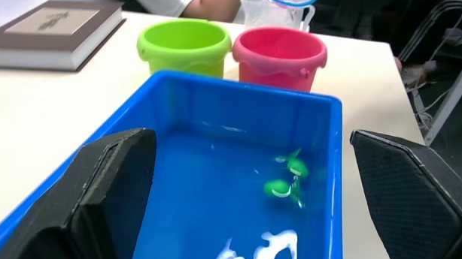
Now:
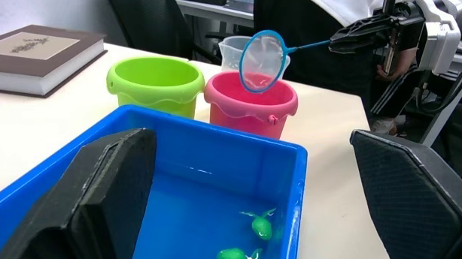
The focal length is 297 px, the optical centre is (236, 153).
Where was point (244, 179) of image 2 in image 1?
[280, 134]
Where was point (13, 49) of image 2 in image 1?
[40, 27]
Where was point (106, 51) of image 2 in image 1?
[125, 19]
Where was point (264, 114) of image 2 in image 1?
[295, 68]
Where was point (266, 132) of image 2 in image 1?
[298, 85]
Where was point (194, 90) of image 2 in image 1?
[222, 50]
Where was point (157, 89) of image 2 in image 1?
[187, 52]
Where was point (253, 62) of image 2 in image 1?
[279, 16]
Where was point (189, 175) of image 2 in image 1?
[226, 133]
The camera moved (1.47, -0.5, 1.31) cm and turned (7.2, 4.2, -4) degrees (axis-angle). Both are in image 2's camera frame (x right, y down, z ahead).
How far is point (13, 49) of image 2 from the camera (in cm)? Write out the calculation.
In image 1: (40, 27)
Lens distortion: small
Corrected for the turn = (40, 27) rotated by (-7.2, -4.2, 4) degrees = (26, 50)
Shift in x = 26 - 13 = 13 px
Pixels from centre = 26 - 236 = -210 px
Depth = (focal length * move right - pixels from centre * move ahead) / shift = (297 * 1.47 - (-210) * 1.31) / 13 = (436.59 - (-275.1)) / 13 = 711.69 / 13 = 54.7 cm
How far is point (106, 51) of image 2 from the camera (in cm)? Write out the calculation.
In image 1: (125, 19)
Lens distortion: small
Corrected for the turn = (125, 19) rotated by (-7.2, -4.2, 4) degrees = (114, 51)
Shift in x = 114 - 106 = 8 px, too small to triangulate
Depth: about 69.8 cm
